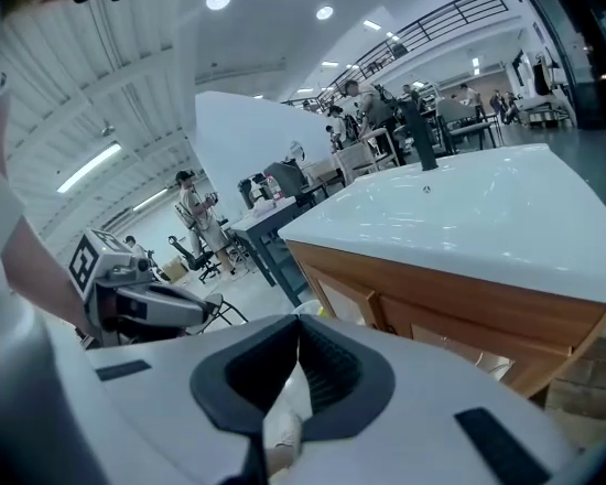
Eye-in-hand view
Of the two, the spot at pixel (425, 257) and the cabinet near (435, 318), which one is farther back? The cabinet near (435, 318).
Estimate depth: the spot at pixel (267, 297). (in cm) Approximately 170.8 cm.
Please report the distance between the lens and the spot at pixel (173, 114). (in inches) Approximately 76.0 in.
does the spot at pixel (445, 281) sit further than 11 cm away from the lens Yes.
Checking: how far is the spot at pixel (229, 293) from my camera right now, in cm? Approximately 216.6 cm.
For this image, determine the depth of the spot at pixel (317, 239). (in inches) Approximately 12.6 in.
